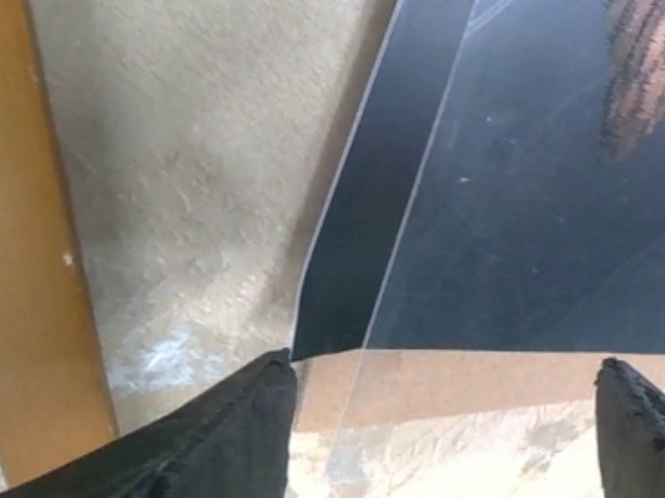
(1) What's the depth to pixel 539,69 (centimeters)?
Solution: Approx. 15.4cm.
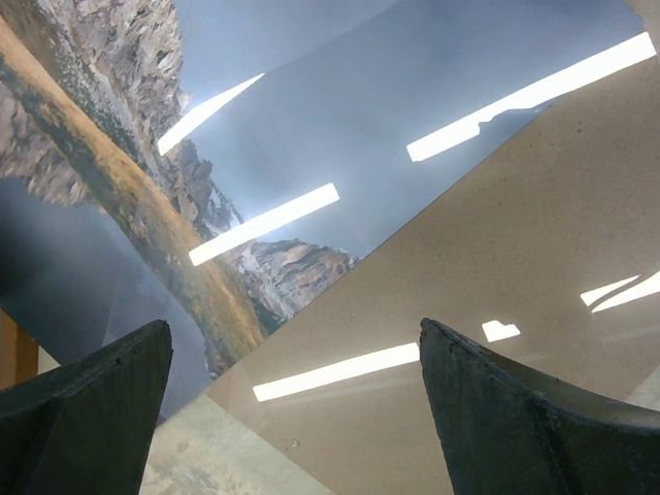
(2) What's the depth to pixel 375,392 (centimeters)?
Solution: Approx. 24.9cm.
